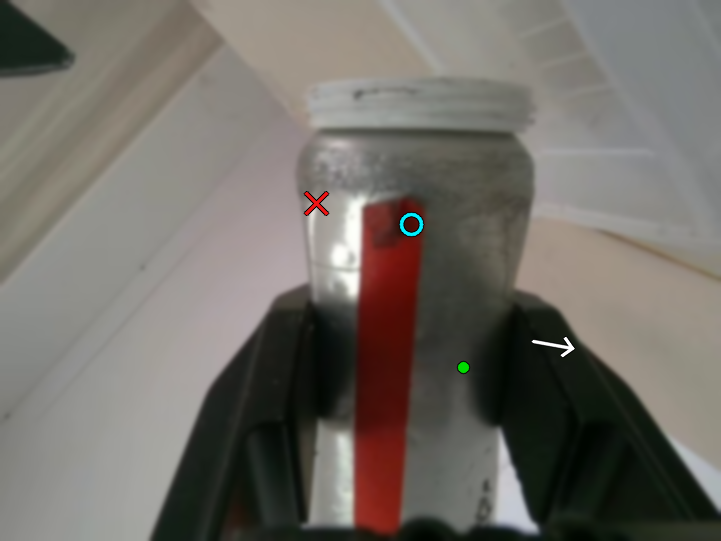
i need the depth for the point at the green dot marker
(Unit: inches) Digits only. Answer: 3.0
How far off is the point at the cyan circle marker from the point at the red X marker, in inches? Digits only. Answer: 0.7
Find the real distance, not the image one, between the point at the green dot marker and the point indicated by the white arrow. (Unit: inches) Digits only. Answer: 0.7
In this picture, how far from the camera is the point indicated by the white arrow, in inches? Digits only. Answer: 2.7
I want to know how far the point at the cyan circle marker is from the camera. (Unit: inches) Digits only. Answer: 2.6
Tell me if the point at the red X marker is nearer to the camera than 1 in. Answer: no
